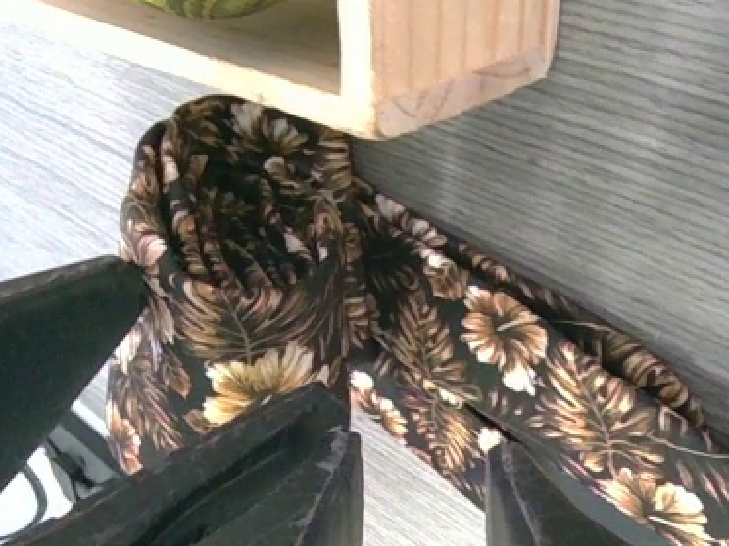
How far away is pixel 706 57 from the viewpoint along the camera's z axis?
0.457 feet

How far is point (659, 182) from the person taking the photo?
0.505 feet

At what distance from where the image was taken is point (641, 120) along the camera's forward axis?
0.152 m

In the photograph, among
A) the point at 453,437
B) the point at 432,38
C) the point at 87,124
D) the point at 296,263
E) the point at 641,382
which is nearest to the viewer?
the point at 432,38

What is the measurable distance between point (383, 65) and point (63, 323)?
9.0cm

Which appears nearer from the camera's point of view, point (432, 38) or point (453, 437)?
point (432, 38)

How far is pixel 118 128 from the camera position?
29.5 cm

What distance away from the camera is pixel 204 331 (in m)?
0.174

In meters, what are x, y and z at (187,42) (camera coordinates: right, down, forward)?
(-0.032, -0.042, 0.162)

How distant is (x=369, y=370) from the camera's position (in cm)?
22.1

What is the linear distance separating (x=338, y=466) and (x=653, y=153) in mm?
81

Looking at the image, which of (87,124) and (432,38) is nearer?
(432,38)

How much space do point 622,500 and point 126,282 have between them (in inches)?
4.50

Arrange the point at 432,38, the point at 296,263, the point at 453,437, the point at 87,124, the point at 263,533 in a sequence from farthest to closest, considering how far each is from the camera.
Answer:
the point at 87,124, the point at 453,437, the point at 296,263, the point at 432,38, the point at 263,533

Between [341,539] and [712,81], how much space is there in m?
0.096

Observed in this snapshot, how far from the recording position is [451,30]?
0.135 metres

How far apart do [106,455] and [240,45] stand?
31.6cm

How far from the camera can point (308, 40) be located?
16.0 cm

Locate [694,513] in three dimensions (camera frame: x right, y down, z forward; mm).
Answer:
(65, 47, 158)

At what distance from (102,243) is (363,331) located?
16.7 centimetres

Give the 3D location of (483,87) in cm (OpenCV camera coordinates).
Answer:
(2.0, -3.1, 14.6)

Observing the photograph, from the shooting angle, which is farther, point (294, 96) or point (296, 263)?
point (296, 263)

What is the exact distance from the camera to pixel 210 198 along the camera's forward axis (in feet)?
0.636
